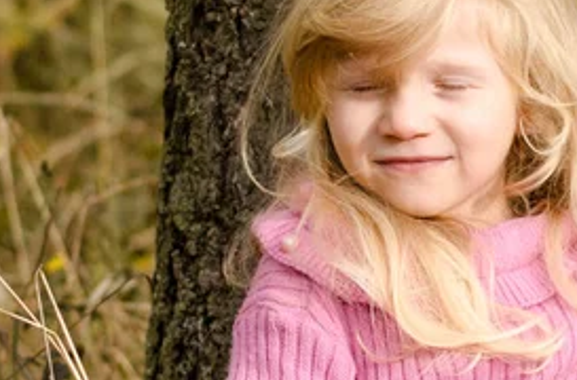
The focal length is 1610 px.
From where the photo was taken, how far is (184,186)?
243 centimetres

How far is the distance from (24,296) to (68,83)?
264 centimetres

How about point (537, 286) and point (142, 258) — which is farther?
point (142, 258)

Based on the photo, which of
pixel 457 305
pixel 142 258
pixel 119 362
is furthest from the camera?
pixel 142 258

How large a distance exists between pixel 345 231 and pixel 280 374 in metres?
0.21

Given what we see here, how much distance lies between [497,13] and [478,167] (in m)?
0.21

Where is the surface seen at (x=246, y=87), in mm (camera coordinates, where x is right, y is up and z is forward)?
(-62, 150, 2351)

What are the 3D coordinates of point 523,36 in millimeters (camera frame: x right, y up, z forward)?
(316, 207, 2174)

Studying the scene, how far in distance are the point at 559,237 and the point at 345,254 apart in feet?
1.02

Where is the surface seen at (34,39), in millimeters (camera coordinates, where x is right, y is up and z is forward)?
(-905, 539, 5689)

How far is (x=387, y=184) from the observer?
2.16 meters

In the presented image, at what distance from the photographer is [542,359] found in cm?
217

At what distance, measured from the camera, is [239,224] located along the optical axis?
2.38m

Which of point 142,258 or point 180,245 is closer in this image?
point 180,245

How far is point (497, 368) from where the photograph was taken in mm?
2165

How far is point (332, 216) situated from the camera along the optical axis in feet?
7.16

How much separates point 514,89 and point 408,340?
1.21 feet

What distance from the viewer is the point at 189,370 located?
8.02 feet

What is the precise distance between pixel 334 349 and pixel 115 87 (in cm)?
336

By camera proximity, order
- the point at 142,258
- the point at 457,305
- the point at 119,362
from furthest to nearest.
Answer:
the point at 142,258 > the point at 119,362 > the point at 457,305

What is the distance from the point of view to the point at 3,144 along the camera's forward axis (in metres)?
3.10

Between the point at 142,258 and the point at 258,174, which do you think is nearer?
the point at 258,174

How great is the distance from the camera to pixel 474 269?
2178mm
